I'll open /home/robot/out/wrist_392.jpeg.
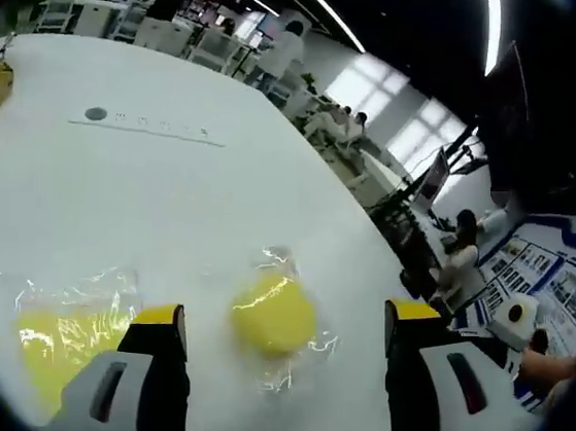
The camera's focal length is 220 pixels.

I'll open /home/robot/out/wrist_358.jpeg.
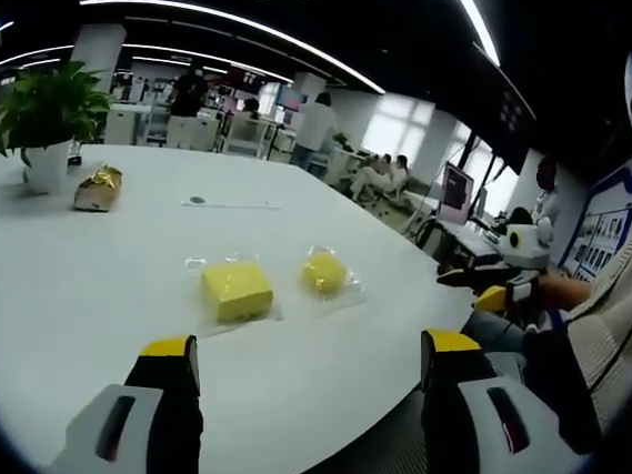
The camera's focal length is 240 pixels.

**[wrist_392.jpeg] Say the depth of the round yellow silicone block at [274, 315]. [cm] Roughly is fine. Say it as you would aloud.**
Eighteen centimetres.

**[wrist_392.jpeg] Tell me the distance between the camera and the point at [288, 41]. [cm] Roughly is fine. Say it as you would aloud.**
Two hundred thirty-three centimetres.

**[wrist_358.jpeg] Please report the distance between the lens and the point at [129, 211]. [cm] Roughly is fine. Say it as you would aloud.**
Forty centimetres.

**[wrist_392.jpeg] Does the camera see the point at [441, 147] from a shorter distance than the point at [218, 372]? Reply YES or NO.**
NO.

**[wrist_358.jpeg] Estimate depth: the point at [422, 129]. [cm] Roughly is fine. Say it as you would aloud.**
Four hundred forty-four centimetres.

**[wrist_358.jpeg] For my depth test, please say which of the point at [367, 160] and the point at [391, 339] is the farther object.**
The point at [367, 160].

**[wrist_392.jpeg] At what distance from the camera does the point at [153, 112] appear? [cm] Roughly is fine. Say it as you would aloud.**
Thirty-one centimetres.

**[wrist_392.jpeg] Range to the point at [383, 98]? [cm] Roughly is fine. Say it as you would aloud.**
Four hundred nine centimetres.

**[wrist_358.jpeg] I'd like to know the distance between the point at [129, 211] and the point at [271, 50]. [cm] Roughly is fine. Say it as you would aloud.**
Six hundred six centimetres.

